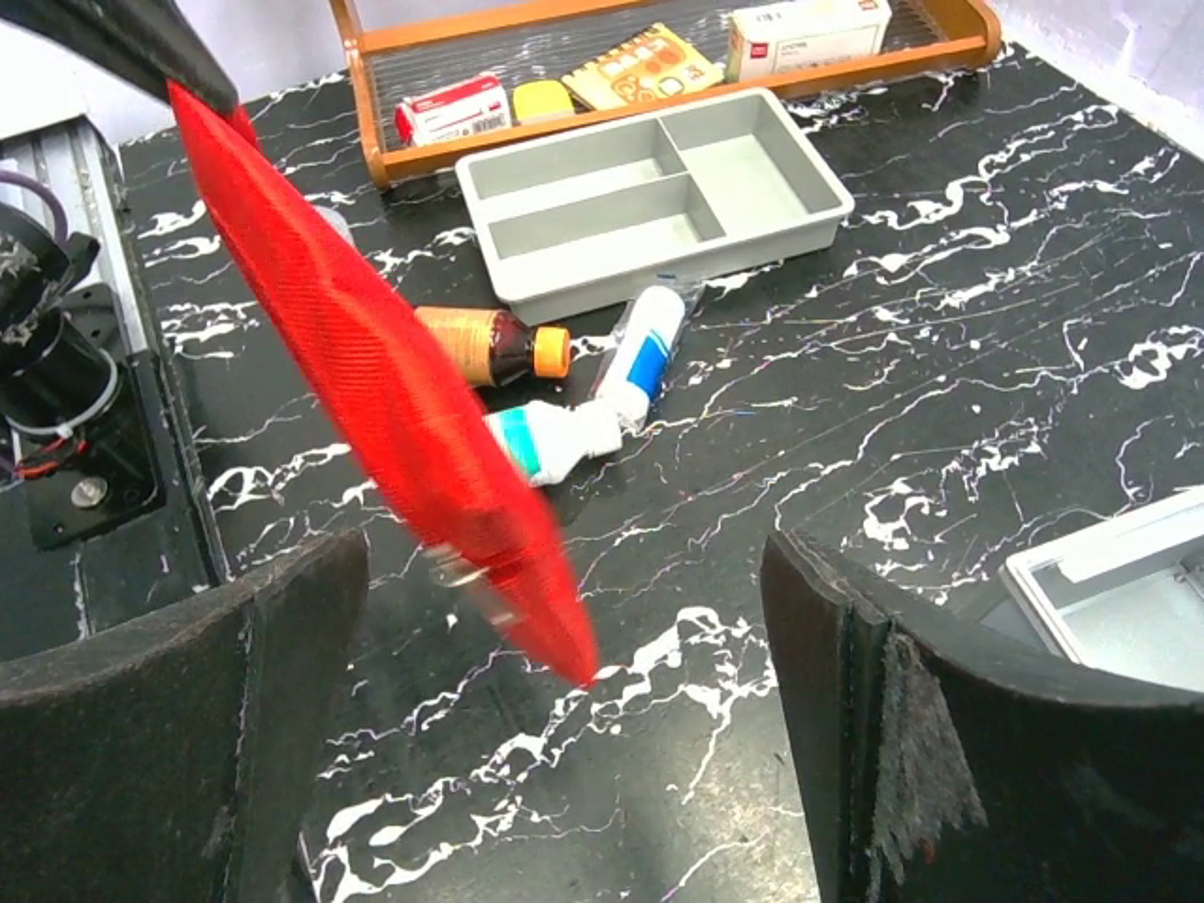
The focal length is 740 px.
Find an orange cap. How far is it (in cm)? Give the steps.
Position in the image: (554, 352)
Edges: (553, 328), (553, 377)
Apparent size = 377 - 328 = 49 px
Real size ≈ 2.8 cm
Distance = focal length · real size / apparent size = 740 · 2.8 / 49 = 42.3 cm
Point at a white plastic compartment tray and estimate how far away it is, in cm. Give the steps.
Position in the image: (587, 236)
Edges: (480, 246), (818, 156)
Apparent size = √((818 - 480)² + (246 - 156)²) = 350 px
Real size ≈ 23.4 cm
Distance = focal length · real size / apparent size = 740 · 23.4 / 350 = 49.5 cm
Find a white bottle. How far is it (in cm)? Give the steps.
Position in the image: (546, 437)
Edges: (546, 403), (567, 473)
Apparent size = √((567 - 546)² + (473 - 403)²) = 73 px
Real size ≈ 4.0 cm
Distance = focal length · real size / apparent size = 740 · 4.0 / 73 = 40.5 cm
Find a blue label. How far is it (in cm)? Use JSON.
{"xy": [646, 371], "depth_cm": 41.5}
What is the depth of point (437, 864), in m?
0.32
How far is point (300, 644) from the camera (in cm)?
11.2
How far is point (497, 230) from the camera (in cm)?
48.7
